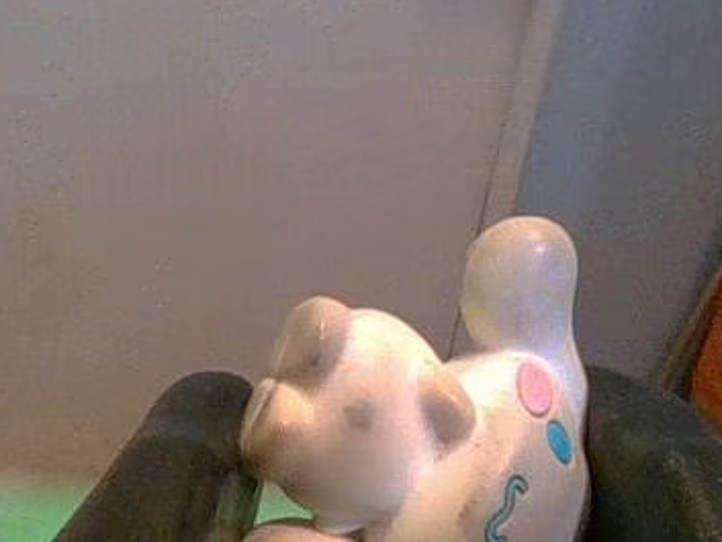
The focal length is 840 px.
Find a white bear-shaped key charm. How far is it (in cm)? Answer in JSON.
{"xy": [438, 473], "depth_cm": 8.0}
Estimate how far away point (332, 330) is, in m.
0.081
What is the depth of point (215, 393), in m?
0.093
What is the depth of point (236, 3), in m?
0.748
